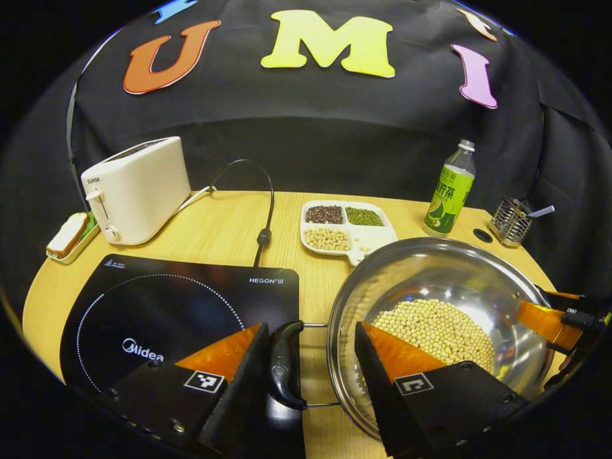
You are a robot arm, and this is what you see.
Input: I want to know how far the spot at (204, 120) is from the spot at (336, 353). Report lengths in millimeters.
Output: 593 mm
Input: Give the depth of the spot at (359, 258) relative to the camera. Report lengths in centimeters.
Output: 26.4 cm
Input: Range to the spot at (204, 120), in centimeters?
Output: 44.1 cm
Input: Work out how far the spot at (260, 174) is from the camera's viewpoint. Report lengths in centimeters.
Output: 53.8 cm
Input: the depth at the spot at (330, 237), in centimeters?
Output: 30.0 cm
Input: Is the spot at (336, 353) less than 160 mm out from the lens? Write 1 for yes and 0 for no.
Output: 1
